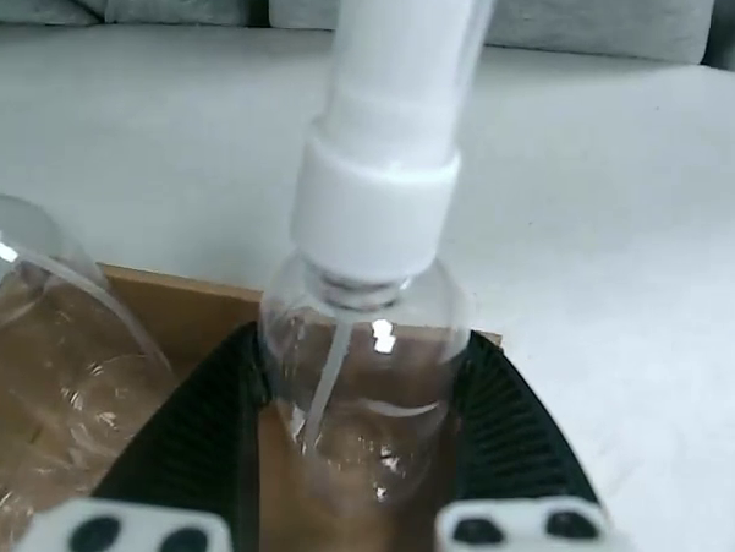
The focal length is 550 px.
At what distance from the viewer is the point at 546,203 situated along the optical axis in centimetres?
25.6

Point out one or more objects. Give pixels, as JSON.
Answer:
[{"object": "clear bottle", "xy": [365, 393]}]

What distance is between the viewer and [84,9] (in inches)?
12.78

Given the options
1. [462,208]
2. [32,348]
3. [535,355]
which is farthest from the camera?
[462,208]

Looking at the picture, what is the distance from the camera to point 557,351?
0.691 ft

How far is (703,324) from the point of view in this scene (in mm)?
216

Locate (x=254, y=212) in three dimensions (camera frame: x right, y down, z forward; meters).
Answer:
(-0.053, -0.030, 0.261)

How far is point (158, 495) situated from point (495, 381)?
67mm

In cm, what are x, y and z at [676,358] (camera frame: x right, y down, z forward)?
(11.6, 3.1, 20.7)

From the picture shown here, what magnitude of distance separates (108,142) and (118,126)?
0.013m

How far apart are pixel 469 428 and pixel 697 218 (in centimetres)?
20.1

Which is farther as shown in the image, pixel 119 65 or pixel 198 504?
pixel 119 65

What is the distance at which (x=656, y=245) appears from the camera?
240 mm

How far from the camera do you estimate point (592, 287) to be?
0.748 feet

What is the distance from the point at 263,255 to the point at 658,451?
0.560 ft

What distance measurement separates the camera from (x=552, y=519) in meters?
0.077

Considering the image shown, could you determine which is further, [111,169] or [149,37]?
[149,37]

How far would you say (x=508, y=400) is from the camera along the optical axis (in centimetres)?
10.8
